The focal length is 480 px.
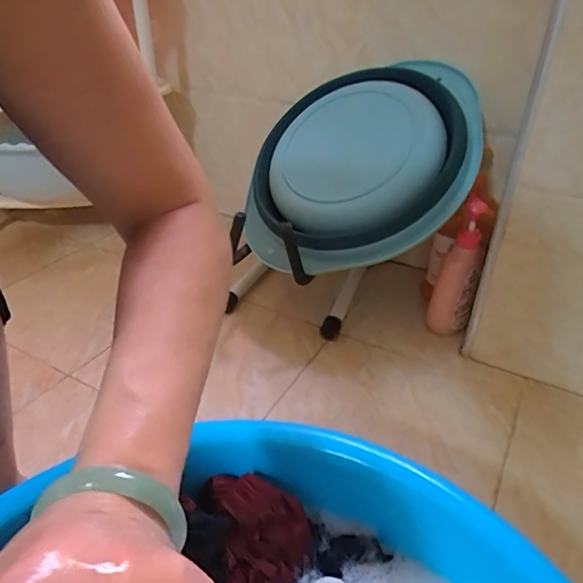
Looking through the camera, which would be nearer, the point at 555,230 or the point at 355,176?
the point at 555,230

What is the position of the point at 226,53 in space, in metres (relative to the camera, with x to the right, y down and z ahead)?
(-0.130, -0.480, 0.974)

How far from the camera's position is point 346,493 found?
0.41 meters

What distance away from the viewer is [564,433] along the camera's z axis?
637 millimetres

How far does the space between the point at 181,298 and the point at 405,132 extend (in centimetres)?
56.6

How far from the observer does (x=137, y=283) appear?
11.91 inches

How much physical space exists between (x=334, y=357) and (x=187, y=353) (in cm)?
52.0

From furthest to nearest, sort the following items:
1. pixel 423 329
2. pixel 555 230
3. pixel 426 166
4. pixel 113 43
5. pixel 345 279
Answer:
pixel 345 279 > pixel 423 329 > pixel 426 166 > pixel 555 230 > pixel 113 43

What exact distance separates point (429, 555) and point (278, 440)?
0.490 ft

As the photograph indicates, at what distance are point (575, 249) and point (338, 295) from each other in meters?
0.38

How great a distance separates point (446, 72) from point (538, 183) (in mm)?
240

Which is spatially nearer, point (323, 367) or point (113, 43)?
point (113, 43)

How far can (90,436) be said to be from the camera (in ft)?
0.76

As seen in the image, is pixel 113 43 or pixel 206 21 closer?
pixel 113 43

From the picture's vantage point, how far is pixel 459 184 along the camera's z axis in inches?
26.43

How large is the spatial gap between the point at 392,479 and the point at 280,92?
78.6cm

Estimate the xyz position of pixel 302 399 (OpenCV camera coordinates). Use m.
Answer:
(0.016, 0.154, 0.690)

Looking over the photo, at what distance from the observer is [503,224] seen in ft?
2.10

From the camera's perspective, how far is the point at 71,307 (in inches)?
33.87

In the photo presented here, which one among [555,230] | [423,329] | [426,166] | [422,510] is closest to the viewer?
[422,510]

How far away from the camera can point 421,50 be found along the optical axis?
76.9cm

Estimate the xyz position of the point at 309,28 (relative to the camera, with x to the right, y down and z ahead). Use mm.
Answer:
(33, -468, 861)

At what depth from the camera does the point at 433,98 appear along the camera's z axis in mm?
720
